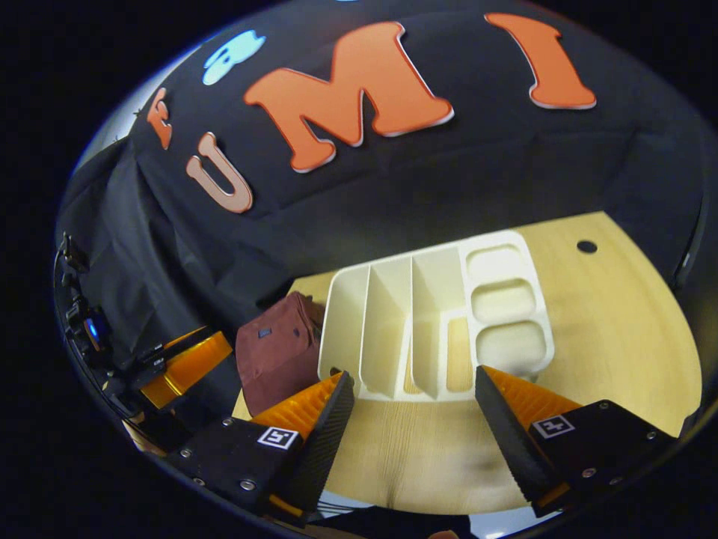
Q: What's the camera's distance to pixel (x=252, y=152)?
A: 45.0 cm or so.
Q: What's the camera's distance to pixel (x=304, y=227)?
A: 63.4 cm or so.
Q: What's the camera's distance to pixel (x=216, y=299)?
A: 78.9 cm or so.
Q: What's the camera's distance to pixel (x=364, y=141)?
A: 39.3 cm or so.
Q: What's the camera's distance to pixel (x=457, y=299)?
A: 41.5 cm or so.
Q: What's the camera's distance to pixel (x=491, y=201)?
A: 44.9 cm or so.
